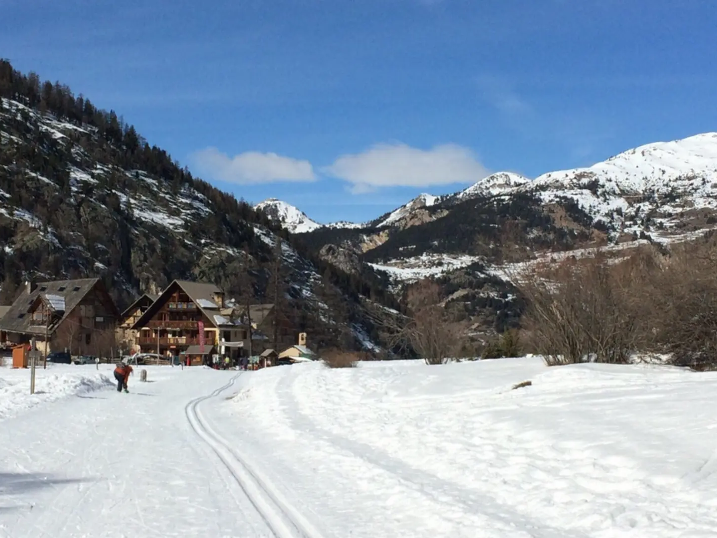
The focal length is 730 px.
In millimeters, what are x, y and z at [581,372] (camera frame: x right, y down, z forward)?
(5777, 2695, 19304)

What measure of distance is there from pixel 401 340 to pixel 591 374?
65.8ft

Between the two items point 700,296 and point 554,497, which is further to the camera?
point 700,296

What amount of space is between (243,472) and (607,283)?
15.8 m

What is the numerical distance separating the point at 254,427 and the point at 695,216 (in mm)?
21515

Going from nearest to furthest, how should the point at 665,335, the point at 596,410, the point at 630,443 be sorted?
1. the point at 630,443
2. the point at 596,410
3. the point at 665,335

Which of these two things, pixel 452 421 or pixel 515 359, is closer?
pixel 452 421

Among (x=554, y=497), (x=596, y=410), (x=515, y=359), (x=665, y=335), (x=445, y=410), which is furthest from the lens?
(x=515, y=359)

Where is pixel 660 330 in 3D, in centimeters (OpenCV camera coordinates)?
(835, 169, 2063)

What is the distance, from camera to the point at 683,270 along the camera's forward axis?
20070 mm

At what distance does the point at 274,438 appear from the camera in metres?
15.5

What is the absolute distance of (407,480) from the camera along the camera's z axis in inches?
403

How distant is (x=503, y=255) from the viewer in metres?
26.0

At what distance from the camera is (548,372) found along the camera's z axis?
20.2 meters

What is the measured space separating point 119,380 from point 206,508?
2297 cm

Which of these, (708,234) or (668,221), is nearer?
(708,234)

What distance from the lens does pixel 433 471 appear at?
36.1ft

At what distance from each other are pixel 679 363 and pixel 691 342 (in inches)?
54.1

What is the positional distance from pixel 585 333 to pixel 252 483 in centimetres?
1605

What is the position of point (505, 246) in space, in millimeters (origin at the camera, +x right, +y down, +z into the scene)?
(5087, -769, 25658)

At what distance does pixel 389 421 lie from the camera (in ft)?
53.3

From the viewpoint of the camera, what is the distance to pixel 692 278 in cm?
1930

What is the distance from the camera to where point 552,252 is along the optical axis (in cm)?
2633
